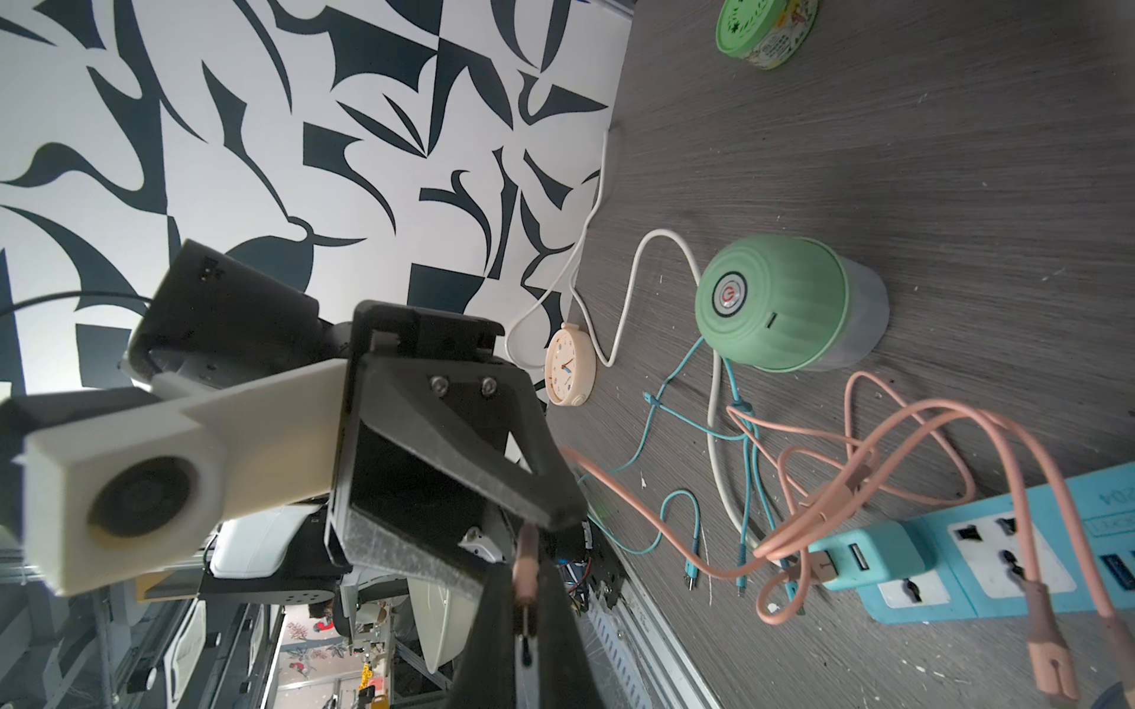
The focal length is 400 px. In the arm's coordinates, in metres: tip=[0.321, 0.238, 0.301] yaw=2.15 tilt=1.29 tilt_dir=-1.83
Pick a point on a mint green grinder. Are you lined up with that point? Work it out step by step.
Mint green grinder: at (790, 306)
Where the gripper would land if it went straight down: (1068, 548)
Offset right in the picture ≈ -0.044 m
Offset up in the picture ≈ 0.123 m
Picture right, in the arm's axes = (cos(yaw), sin(yaw)) = (cos(2.15), sin(2.15)) = (-0.547, 0.837)
Picture up, in the arm's axes = (-sin(yaw), cos(yaw)) = (-0.837, -0.547)
Move = offset right · picture right + offset up · picture up = -0.044 · (-0.547, 0.837) + 0.123 · (-0.837, -0.547) = (-0.079, -0.104) m
Goal = tip + move = (0.321, 0.238) + (-0.079, -0.104) = (0.242, 0.134) m
Distance to move = √((-0.079)² + (-0.104)²) = 0.131 m
Lined up (within 0.02 m)? 0.131 ≥ 0.02, so no
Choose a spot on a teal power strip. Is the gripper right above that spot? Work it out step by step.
Teal power strip: at (963, 537)
Where the gripper would land if it went straight down: (1068, 548)
Offset right in the picture ≈ -0.027 m
Offset up in the picture ≈ 0.003 m
Picture right, in the arm's axes = (cos(yaw), sin(yaw)) = (cos(2.15), sin(2.15)) = (-0.547, 0.837)
Picture up, in the arm's axes = (-sin(yaw), cos(yaw)) = (-0.837, -0.547)
Move = offset right · picture right + offset up · picture up = -0.027 · (-0.547, 0.837) + 0.003 · (-0.837, -0.547) = (0.012, -0.024) m
Goal = tip + move = (0.321, 0.238) + (0.012, -0.024) = (0.333, 0.214) m
Distance to move = √(0.012² + (-0.024)²) = 0.027 m
Lined up (within 0.02 m)? 0.027 ≥ 0.02, so no
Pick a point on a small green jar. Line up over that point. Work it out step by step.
Small green jar: at (762, 28)
Where the gripper would land if it went straight down: (1068, 548)
Offset right in the picture ≈ -0.046 m
Offset up in the picture ≈ 0.377 m
Picture right, in the arm's axes = (cos(yaw), sin(yaw)) = (cos(2.15), sin(2.15)) = (-0.547, 0.837)
Picture up, in the arm's axes = (-sin(yaw), cos(yaw)) = (-0.837, -0.547)
Move = offset right · picture right + offset up · picture up = -0.046 · (-0.547, 0.837) + 0.377 · (-0.837, -0.547) = (-0.290, -0.245) m
Goal = tip + move = (0.321, 0.238) + (-0.290, -0.245) = (0.031, -0.007) m
Distance to move = √((-0.290)² + (-0.245)²) = 0.380 m
Lined up before the move (within 0.02 m)? 0.380 ≥ 0.02, so no
